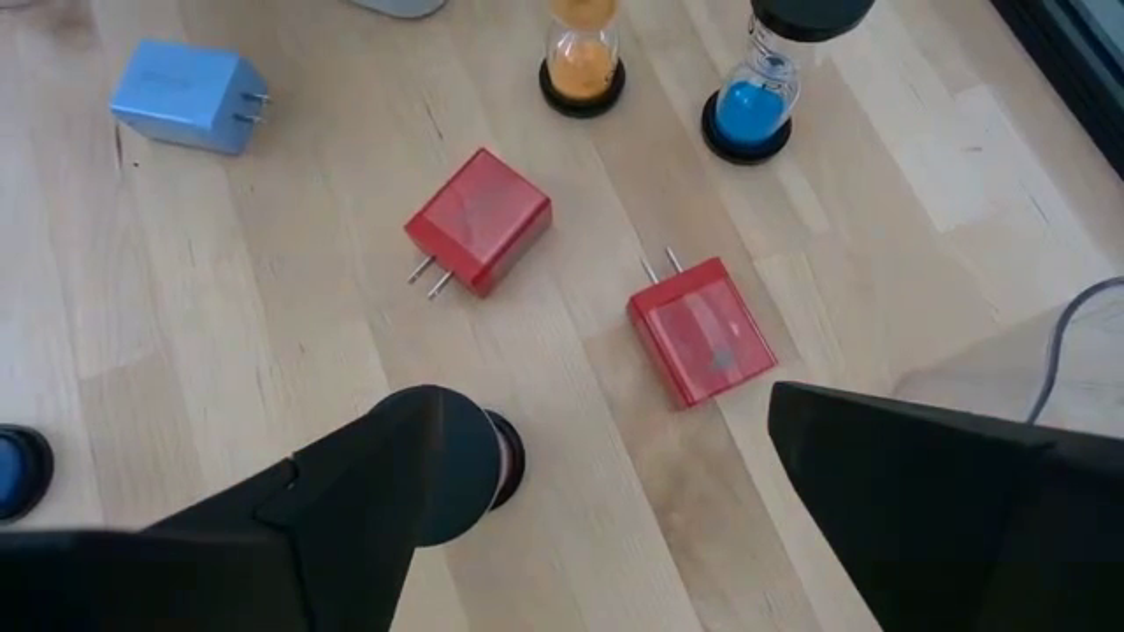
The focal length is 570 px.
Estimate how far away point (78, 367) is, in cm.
27.9
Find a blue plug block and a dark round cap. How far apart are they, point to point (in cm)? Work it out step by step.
Blue plug block: pixel (176, 88), depth ≈ 28.5 cm
Dark round cap: pixel (475, 460), depth ≈ 16.8 cm
Offset across the image ≈ 23.0 cm
Depth offset = 28.5 − 16.8 = 11.7 cm
Straight-line distance = √(offset across the image² + depth offset²) = √(23.0² + 11.7²) = 25.8 cm
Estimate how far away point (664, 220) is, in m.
0.290
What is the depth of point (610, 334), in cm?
27.7
